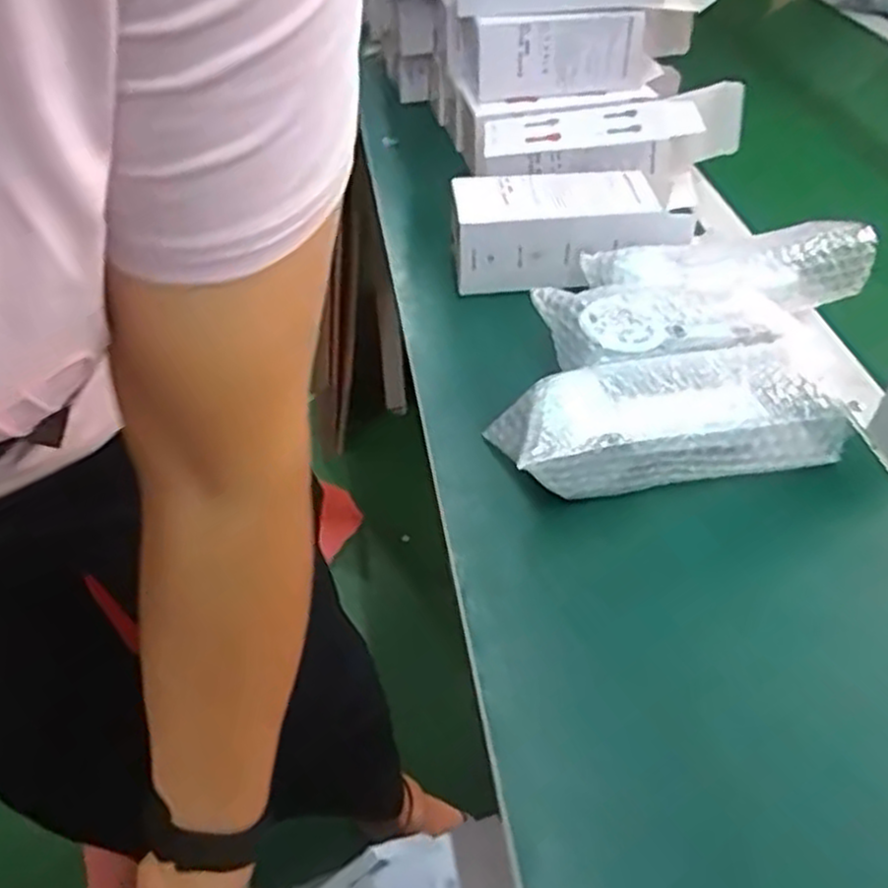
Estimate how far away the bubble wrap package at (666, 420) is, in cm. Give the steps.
Opposite edges: (494, 445), (834, 395)
True size ≈ 22.4 cm
Apparent size = sqrt((834 - 494)^2 + (445 - 395)^2) = 344 px
Focal length ≈ 770 px
Depth = focal length * true size / apparent size = 770 * 22.4 / 344 = 50.1 cm
